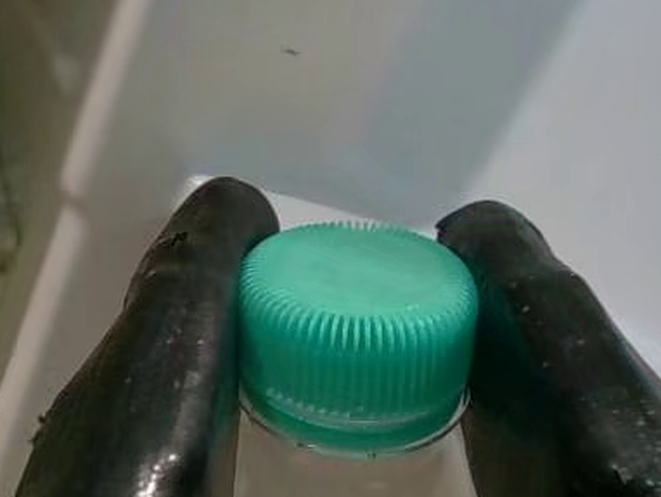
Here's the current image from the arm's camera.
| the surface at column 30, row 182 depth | 13.1 inches. |
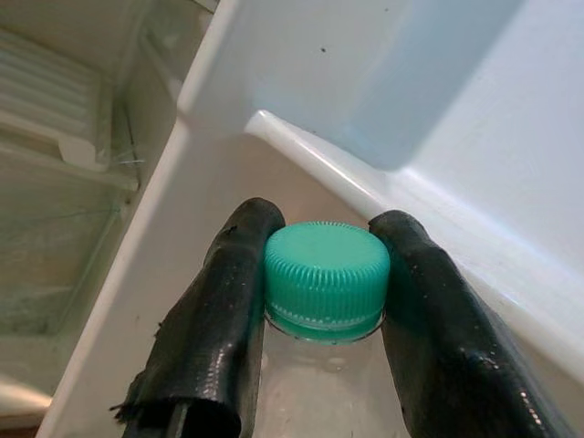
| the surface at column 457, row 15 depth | 5.5 inches. |
